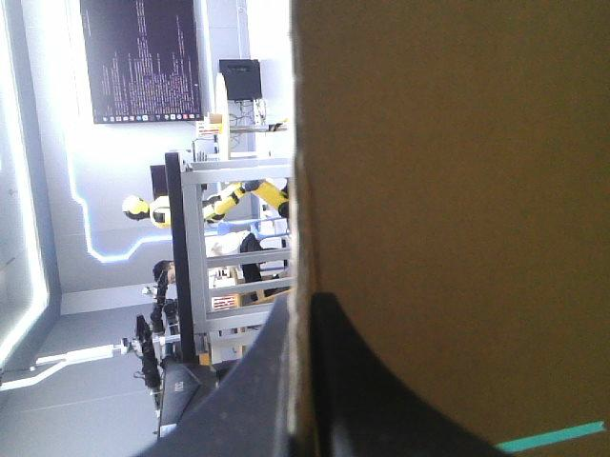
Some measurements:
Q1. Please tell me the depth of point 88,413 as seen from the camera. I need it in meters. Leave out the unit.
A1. 3.66

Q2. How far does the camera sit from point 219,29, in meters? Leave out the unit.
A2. 4.88

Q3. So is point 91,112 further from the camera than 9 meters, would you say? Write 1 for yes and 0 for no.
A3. 0

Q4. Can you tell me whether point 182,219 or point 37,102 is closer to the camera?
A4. point 182,219

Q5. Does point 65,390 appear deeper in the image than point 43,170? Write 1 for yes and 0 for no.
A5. 0

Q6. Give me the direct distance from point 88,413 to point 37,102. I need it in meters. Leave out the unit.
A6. 2.93

